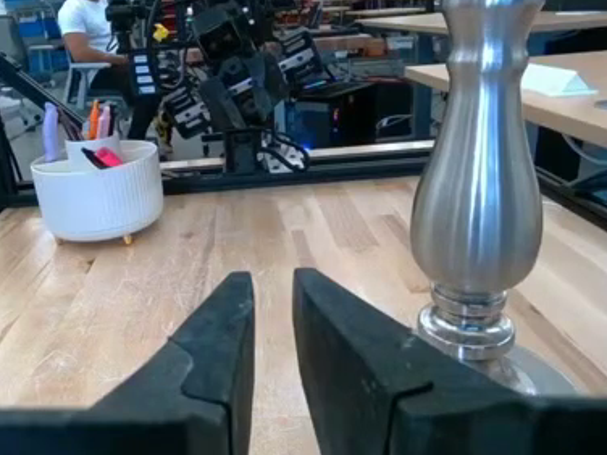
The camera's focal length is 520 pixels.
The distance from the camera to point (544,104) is 33.6 in.
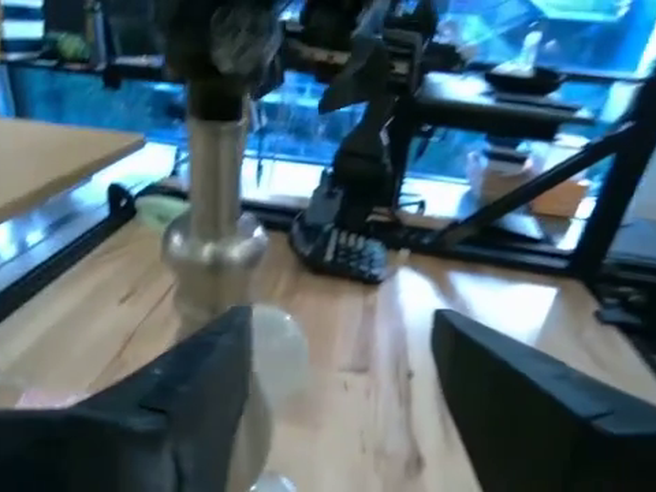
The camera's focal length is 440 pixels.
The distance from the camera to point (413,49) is 16.1 in.
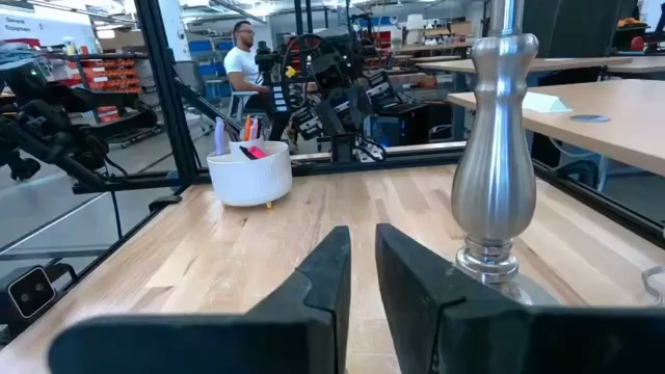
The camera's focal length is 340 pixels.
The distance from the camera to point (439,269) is 2.8 in.
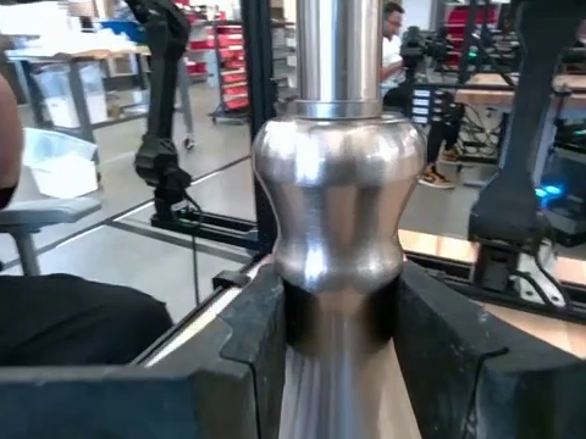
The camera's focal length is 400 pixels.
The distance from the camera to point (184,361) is 2.2 in.
